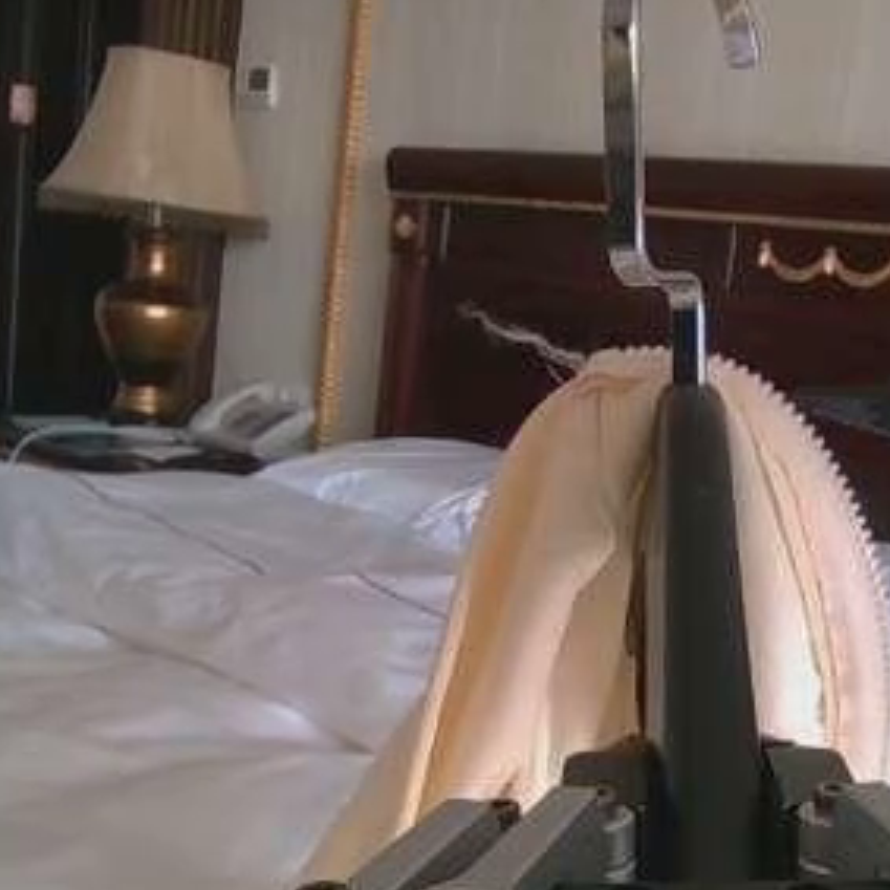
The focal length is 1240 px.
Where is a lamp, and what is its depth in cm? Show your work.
Location: (152, 161)
Opposite edges: (113, 48), (188, 367)
Size in pixels = sqrt((188 - 113)^2 + (367 - 48)^2) = 328 px
Physical size: about 62.8 cm
Depth = focal length * physical size / size in pixels = 1240 * 62.8 / 328 = 237.4 cm
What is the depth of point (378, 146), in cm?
244.5
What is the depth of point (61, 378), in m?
3.499
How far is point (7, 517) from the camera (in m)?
1.389
